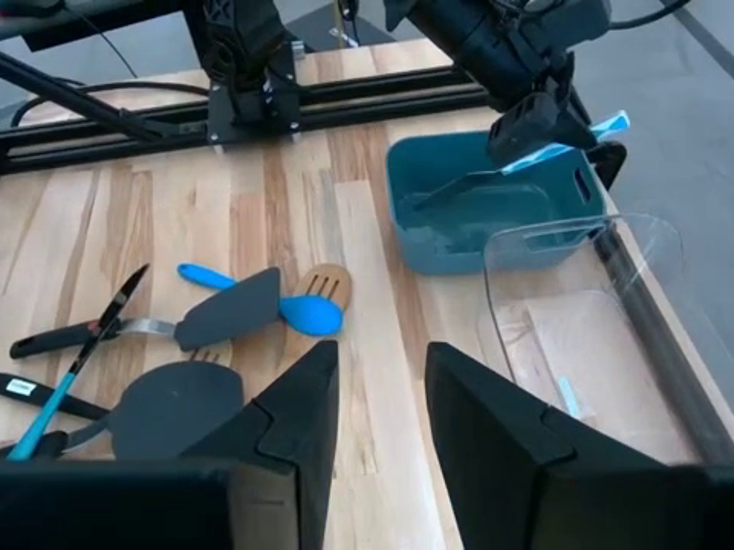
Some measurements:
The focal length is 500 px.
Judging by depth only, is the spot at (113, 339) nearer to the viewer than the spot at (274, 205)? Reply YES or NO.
YES

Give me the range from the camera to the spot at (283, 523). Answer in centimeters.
5.1

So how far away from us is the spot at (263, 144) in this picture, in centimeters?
66.9

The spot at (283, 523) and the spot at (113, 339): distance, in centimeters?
52.3

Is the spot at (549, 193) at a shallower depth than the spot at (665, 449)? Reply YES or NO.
NO

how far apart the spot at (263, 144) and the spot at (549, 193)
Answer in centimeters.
37.0

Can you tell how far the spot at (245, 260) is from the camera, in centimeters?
56.0

